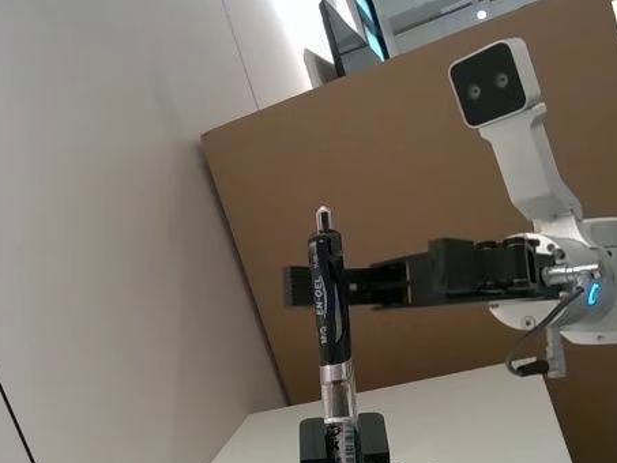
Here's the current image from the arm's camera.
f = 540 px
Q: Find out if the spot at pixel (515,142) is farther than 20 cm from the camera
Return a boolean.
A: True
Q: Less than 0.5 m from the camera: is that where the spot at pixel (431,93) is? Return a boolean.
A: False
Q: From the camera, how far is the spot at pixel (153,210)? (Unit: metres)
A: Roughly 0.873 m from the viewpoint.
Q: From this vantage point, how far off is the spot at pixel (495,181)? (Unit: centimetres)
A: Somewhere near 88.9 cm.
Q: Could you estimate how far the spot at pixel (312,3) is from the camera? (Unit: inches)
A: About 104.7 in.
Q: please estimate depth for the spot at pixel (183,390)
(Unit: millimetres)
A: 801 mm from the camera.
